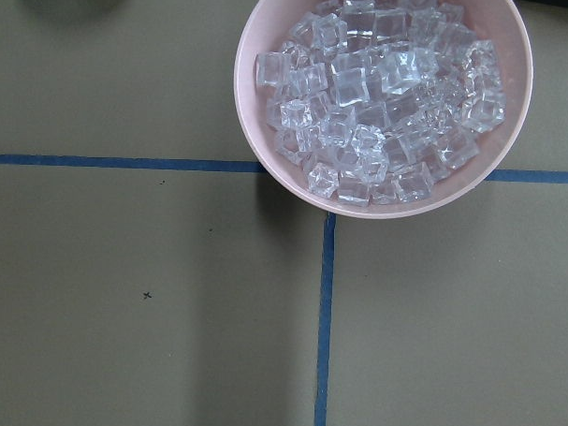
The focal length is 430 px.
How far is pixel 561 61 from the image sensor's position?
385 millimetres

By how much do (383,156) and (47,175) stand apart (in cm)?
32.4

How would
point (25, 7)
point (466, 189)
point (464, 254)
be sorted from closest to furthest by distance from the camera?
1. point (466, 189)
2. point (464, 254)
3. point (25, 7)

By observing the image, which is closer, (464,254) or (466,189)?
(466,189)

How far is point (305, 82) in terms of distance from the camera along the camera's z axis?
0.35 meters

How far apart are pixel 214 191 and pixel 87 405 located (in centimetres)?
23.5

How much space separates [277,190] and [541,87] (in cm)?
25.3

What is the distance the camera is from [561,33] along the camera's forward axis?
386mm

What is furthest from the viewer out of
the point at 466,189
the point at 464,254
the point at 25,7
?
the point at 25,7

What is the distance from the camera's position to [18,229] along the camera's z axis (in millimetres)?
426

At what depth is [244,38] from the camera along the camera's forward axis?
1.055 feet

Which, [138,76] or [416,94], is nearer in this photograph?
[416,94]

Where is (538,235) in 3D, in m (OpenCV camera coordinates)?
(0.222, 0.020, 0.377)

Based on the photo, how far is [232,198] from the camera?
1.334 ft

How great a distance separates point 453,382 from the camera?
0.38 meters

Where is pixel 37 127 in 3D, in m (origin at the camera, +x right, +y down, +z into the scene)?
(-0.246, -0.085, 0.431)

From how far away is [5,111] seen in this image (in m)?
0.43

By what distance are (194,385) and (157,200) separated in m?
0.17

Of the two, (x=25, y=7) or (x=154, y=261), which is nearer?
(x=154, y=261)

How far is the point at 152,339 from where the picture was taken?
1.329 feet

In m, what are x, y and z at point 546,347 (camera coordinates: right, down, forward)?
(0.226, 0.116, 0.371)

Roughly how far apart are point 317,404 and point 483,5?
352mm

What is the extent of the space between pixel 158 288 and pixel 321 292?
0.15 m
